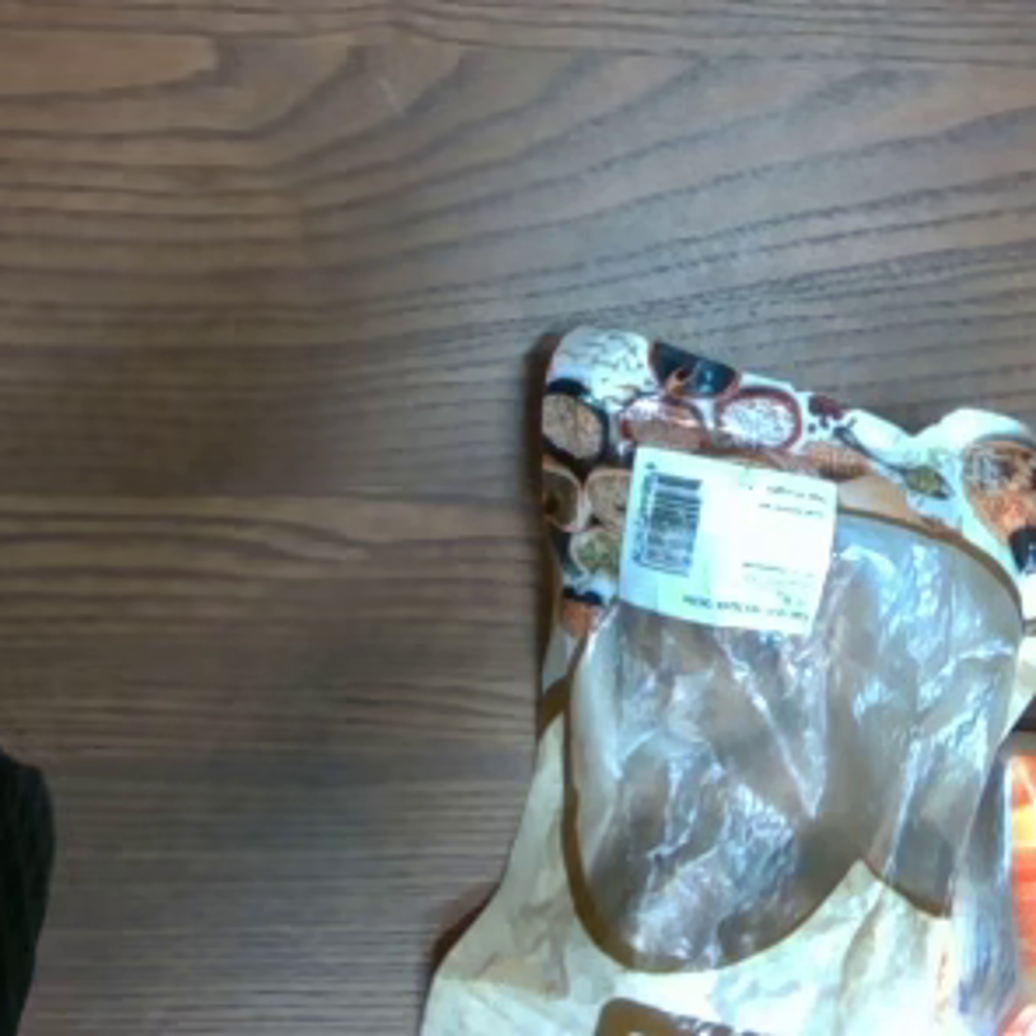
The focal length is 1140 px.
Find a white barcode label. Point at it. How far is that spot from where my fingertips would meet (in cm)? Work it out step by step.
Where the fingertips would meet: at (565, 812), depth ≈ 9.5 cm
White barcode label: at (729, 526), depth ≈ 27.0 cm
Ahead = object depth − fingertip depth = 27.0 − 9.5 = 17.5 cm
Right of the fingertips ≈ 3.7 cm
Down from the fingertips ≈ -0.6 cm
Distance = √(ahead² + right² + down²) = √(17.5² + 3.7² + (-0.6)²) = 17.9 cm
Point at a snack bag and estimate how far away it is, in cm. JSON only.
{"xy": [824, 565], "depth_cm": 27.0}
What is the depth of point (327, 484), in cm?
30.7
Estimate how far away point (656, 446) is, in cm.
27.2
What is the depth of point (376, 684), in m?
0.311
